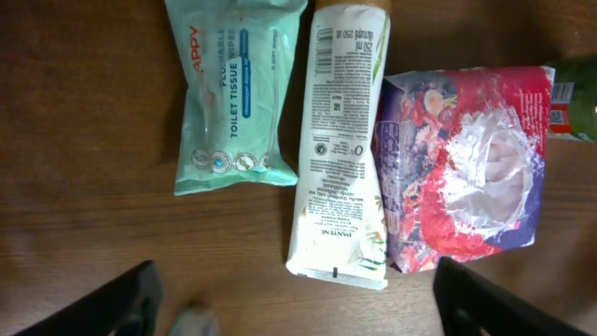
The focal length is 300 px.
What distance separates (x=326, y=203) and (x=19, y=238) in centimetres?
20.3

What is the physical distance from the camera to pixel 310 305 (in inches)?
10.02

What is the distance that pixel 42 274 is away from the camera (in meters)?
0.203

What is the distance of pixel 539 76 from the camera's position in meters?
0.203

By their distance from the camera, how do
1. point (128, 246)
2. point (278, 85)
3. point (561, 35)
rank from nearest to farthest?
point (278, 85), point (128, 246), point (561, 35)

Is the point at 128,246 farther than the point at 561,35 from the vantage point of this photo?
No

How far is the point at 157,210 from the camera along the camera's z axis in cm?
21.3

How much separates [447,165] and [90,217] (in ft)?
0.785

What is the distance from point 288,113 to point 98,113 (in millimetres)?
125

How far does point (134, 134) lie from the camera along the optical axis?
0.201 m

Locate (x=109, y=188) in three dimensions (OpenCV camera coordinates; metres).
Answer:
(-0.128, 0.013, 0.203)

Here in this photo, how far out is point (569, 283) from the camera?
1.051 feet

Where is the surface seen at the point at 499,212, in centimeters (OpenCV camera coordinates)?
(13.7, 3.0, 20.5)

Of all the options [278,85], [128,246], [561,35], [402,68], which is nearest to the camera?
[278,85]

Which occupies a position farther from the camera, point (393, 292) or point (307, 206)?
point (393, 292)

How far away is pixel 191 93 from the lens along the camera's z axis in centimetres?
18.9

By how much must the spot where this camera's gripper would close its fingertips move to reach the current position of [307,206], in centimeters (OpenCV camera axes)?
(0.6, -0.8, 10.7)

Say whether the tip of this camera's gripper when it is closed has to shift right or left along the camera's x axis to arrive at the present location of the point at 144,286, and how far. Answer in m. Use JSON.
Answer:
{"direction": "left", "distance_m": 0.039}

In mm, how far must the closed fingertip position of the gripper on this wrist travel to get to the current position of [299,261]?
133

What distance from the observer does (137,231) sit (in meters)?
0.212

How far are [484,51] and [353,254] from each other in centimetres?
19.8

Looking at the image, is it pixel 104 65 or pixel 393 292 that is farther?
pixel 393 292

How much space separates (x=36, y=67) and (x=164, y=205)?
0.113 metres

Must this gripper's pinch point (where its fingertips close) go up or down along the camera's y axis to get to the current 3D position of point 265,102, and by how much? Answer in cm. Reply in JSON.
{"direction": "up", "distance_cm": 7.3}

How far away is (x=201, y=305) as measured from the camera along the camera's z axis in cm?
23.3

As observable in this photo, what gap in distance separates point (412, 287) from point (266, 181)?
0.591 feet

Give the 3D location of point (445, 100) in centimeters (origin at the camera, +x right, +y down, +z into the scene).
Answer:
(9.0, -4.2, 18.6)
